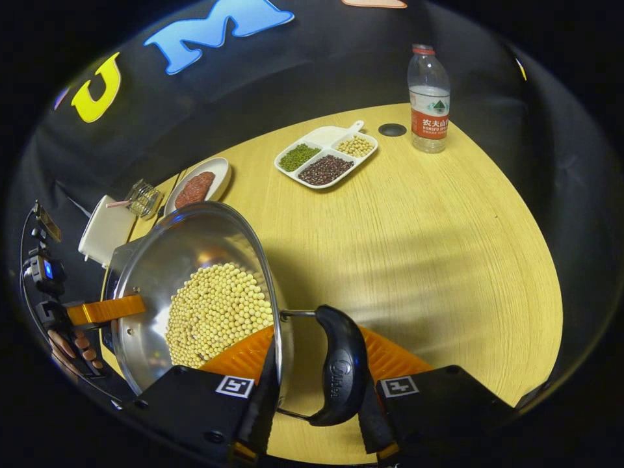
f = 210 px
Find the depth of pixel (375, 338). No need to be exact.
around 108 mm
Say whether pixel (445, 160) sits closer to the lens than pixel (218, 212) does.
no
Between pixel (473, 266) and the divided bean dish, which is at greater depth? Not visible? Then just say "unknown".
the divided bean dish
